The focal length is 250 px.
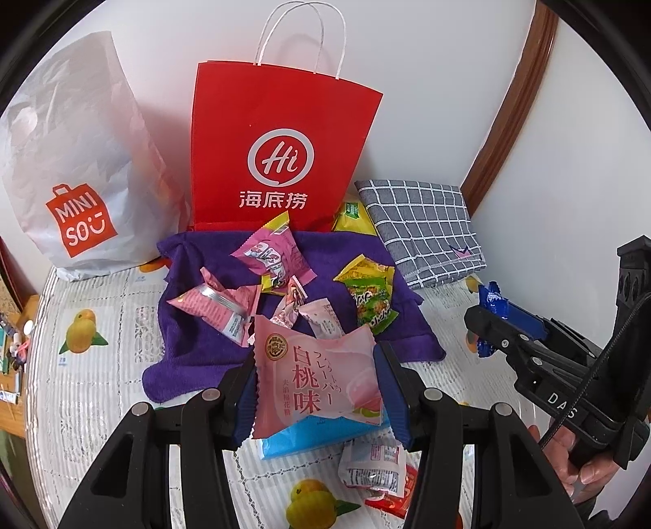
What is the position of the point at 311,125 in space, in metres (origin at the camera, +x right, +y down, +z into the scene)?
(-0.012, -0.189, 0.257)

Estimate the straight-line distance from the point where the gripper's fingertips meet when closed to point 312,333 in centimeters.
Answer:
17.8

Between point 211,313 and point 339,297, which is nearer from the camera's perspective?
point 211,313

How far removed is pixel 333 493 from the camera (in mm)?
191

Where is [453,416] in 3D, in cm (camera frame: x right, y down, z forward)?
(4.0, 4.0, 6.0)

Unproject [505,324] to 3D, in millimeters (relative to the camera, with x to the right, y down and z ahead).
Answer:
(117, 26, 126)

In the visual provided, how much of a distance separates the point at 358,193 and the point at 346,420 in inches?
15.56

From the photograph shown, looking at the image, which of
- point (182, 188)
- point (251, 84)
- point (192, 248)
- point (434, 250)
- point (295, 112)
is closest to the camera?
point (251, 84)

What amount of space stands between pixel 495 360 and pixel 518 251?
350 mm

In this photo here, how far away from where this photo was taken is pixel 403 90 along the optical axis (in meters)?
0.36

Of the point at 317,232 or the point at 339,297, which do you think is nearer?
the point at 339,297

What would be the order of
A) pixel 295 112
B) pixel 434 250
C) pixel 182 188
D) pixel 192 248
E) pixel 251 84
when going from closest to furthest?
pixel 251 84 → pixel 295 112 → pixel 192 248 → pixel 182 188 → pixel 434 250

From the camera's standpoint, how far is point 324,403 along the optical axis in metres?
0.11

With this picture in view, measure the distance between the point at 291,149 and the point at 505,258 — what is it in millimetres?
636

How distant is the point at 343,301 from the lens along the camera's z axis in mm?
361

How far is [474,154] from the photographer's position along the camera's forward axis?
0.54 metres

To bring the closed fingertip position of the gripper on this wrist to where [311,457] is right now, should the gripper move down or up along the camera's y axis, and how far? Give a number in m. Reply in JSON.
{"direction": "down", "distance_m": 0.147}

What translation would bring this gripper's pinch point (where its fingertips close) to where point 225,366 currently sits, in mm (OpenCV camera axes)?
(-94, 47, 92)

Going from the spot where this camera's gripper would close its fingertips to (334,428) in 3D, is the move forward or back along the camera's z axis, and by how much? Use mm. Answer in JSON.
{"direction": "forward", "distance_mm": 61}

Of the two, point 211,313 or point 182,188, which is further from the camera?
point 182,188

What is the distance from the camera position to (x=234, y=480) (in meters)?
0.18

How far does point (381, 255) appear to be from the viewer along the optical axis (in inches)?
16.23

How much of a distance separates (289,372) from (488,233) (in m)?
0.73

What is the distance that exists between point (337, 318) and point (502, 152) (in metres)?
0.65

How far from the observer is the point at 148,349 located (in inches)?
9.17

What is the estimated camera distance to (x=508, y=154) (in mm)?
481

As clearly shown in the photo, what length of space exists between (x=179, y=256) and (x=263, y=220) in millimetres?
132
